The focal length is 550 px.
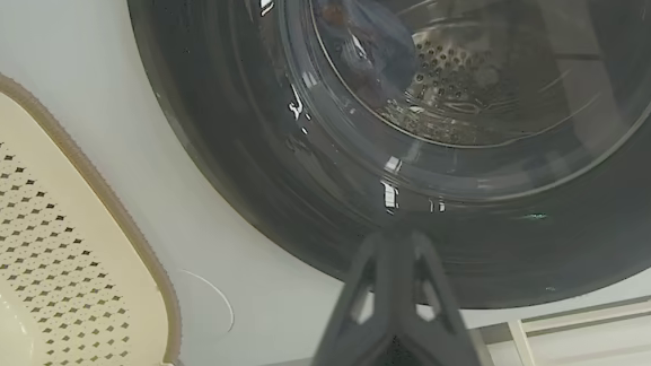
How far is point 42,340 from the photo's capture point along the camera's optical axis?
554 mm

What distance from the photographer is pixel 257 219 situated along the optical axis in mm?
492

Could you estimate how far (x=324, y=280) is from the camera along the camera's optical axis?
0.56 meters

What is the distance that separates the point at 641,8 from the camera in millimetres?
368

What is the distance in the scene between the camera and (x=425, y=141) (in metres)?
0.48

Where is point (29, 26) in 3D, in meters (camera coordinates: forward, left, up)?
(0.482, 0.238, 0.127)

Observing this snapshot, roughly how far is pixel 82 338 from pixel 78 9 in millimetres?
295

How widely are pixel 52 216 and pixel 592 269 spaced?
1.522ft

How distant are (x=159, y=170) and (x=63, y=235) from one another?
0.10 meters

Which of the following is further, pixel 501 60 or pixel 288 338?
pixel 288 338

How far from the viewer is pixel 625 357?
1.67m

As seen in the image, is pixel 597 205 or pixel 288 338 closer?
pixel 597 205

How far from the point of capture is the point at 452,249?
0.48m

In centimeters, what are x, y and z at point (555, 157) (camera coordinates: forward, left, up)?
(44.9, -19.8, 2.2)

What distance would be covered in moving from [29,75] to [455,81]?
0.36 m

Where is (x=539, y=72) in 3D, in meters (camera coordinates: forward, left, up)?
(0.423, -0.172, 0.089)

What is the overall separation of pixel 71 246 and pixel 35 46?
0.17 metres

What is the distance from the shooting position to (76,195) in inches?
19.51

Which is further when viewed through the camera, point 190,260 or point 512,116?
point 190,260

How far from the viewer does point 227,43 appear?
425 millimetres

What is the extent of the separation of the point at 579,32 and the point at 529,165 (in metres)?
0.12
